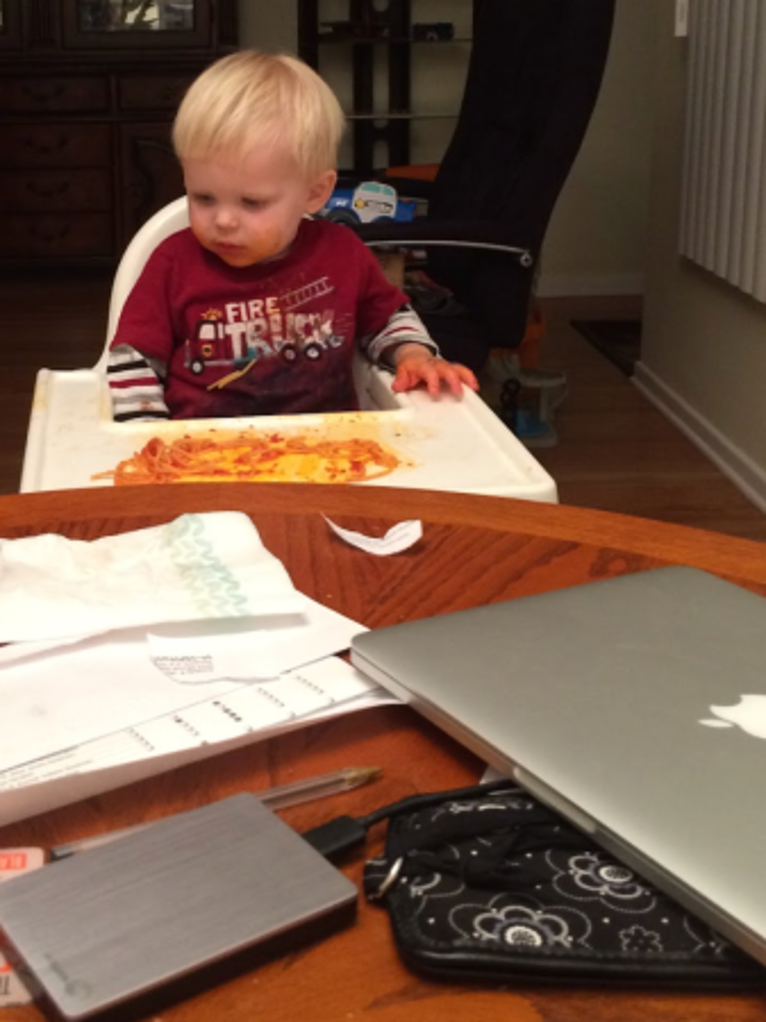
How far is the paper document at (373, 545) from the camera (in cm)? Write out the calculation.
Edges: (327, 525), (423, 528)
Actual span ~ 5.7 cm
Apparent span = sqrt((423 - 327)**2 + (528 - 525)**2) = 96 px
Focal length ~ 1320 px
Depth = focal length * actual span / apparent span = 1320 * 5.7 / 96 = 78.4 cm
